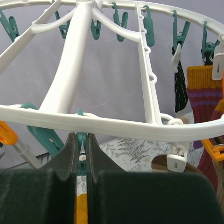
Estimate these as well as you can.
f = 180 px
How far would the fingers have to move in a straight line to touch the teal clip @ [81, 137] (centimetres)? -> 2.1 cm.
